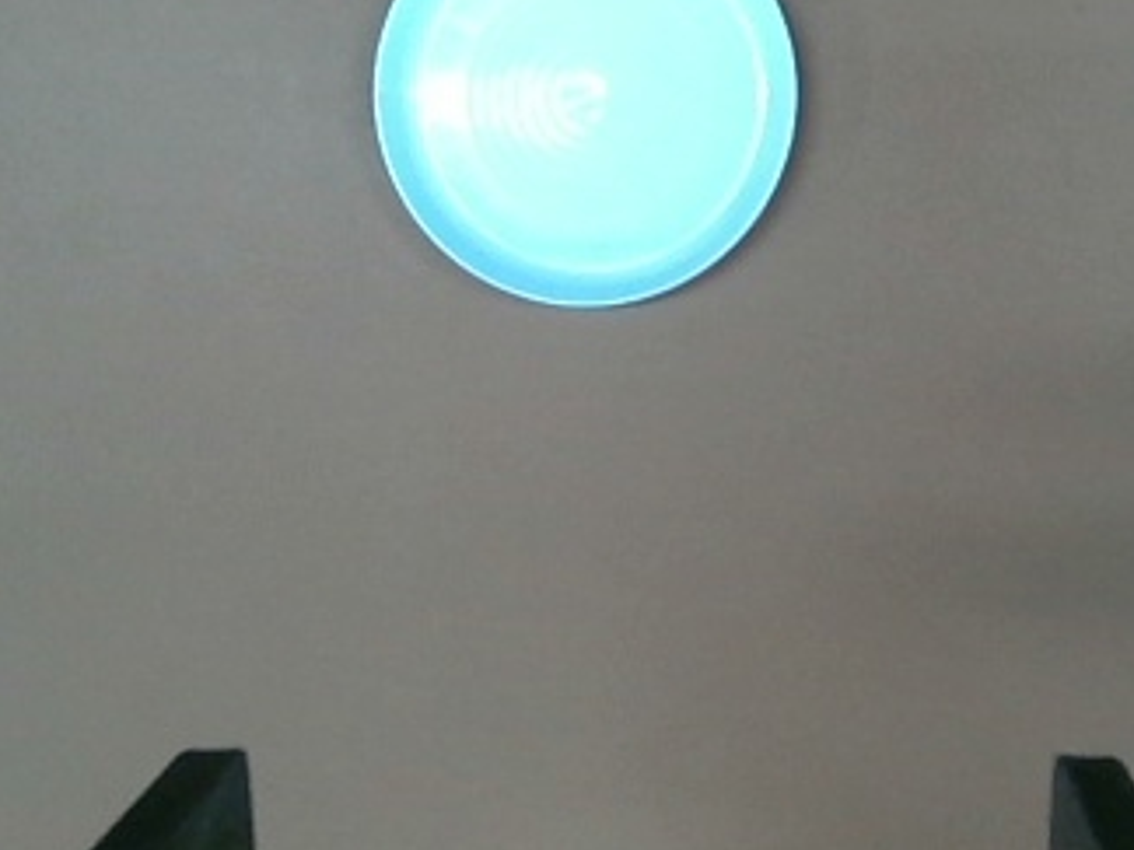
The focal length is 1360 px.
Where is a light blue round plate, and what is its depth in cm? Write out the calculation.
Pixel: (589, 92)
Edges: (376, 92), (799, 92)
Size in the image = 799 - 376 = 423 px
Real size ≈ 18.9 cm
Depth = focal length * real size / size in the image = 1360 * 18.9 / 423 = 60.8 cm
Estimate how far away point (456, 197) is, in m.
0.612
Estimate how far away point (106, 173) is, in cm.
62.1
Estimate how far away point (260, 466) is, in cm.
63.0
